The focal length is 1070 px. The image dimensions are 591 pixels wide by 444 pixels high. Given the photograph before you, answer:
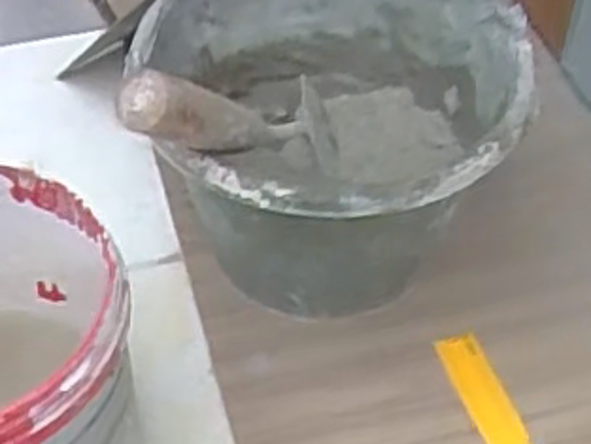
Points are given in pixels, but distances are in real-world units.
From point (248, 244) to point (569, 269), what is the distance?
25.5 centimetres

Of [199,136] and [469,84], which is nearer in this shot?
[199,136]

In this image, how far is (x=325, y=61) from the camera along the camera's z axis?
774mm

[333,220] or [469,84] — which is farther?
[469,84]

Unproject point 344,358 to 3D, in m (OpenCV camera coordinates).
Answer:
(0.033, 0.091, 0.712)

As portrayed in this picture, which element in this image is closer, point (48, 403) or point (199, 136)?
point (48, 403)

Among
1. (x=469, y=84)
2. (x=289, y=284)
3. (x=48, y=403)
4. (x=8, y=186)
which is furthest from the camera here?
(x=469, y=84)

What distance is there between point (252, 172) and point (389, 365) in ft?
0.59

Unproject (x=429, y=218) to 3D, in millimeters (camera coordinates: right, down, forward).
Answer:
(78, -2, 628)

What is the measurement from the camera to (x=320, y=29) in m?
0.77

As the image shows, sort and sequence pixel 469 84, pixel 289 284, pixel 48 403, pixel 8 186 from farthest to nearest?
pixel 469 84 > pixel 289 284 > pixel 8 186 > pixel 48 403

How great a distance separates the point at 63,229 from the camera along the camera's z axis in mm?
587

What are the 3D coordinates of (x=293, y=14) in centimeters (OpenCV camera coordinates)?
(-0.2, -14.4, 74.9)

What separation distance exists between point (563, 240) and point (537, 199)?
0.04 metres

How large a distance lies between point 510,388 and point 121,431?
267 millimetres

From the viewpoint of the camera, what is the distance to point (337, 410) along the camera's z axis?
68.3 cm

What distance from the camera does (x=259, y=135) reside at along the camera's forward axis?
61.0cm

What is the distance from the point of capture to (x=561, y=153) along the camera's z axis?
828 mm

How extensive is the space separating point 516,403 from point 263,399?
0.528 feet

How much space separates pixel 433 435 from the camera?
0.67m

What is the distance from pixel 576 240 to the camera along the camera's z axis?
30.65 inches

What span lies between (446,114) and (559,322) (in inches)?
6.34

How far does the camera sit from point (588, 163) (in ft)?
2.69
